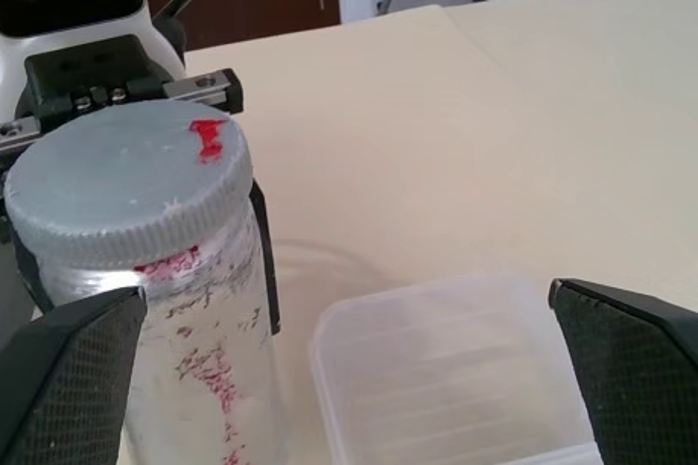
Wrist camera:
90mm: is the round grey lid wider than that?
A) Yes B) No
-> B
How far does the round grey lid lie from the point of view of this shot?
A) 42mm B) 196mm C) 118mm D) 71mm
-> C
